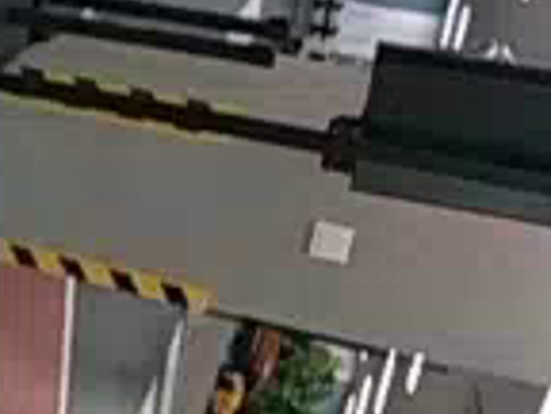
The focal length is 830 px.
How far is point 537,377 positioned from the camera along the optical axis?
9.105ft

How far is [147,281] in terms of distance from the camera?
2862mm

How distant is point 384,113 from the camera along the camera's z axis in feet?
5.75

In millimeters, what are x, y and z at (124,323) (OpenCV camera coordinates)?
(-1000, 759, 5357)

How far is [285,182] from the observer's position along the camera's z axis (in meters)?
2.62

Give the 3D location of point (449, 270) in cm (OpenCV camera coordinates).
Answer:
(52.5, 19.3, 266.2)

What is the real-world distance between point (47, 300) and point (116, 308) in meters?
1.36

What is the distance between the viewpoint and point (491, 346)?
275.3 centimetres

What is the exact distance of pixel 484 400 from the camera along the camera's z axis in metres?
6.53

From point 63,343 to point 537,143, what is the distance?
2.93 meters

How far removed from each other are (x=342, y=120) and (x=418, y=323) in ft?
3.92

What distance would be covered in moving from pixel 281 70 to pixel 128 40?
665 mm

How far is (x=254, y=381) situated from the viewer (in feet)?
38.61

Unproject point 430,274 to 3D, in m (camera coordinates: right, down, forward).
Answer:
(0.470, 0.206, 2.676)

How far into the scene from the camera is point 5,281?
310.2 cm

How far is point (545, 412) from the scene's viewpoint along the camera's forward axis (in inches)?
201.46
